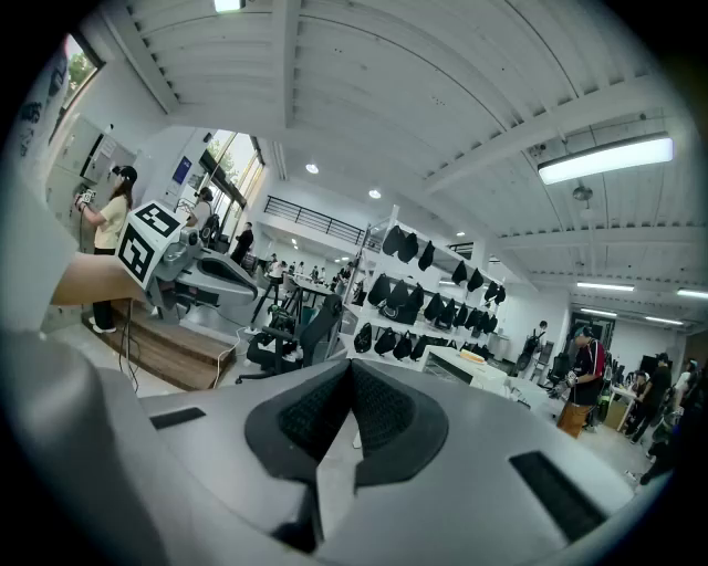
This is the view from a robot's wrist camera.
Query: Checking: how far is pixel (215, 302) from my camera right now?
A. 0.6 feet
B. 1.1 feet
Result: A
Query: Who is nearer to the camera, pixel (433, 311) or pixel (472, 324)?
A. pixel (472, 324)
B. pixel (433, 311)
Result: B
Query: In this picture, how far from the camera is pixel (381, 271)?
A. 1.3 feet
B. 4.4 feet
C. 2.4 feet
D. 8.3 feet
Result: B
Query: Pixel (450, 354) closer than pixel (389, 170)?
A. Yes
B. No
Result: A
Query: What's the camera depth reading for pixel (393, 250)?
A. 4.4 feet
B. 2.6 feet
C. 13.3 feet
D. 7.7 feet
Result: A
